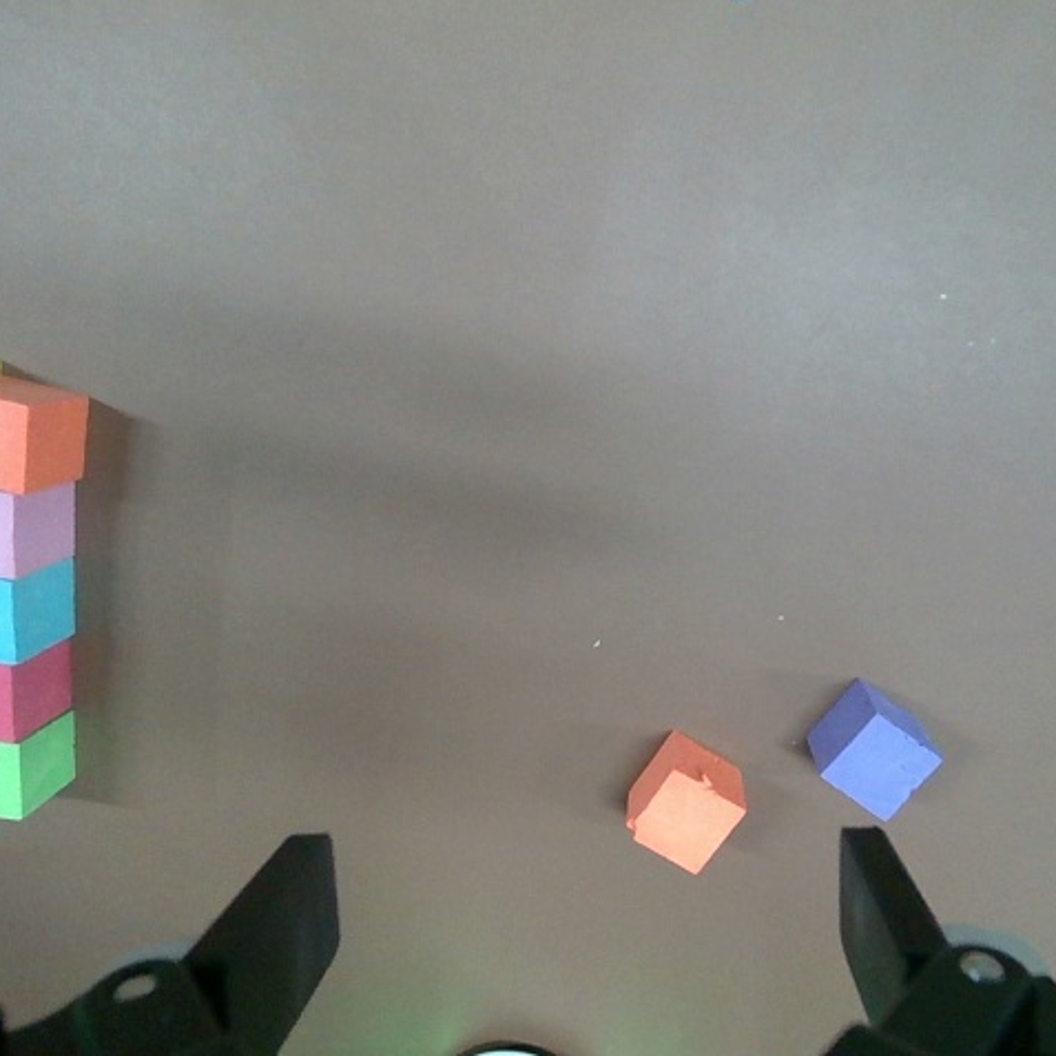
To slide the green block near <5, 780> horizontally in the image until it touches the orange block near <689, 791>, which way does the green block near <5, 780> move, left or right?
Right
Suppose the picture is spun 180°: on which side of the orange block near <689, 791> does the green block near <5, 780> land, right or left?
Right
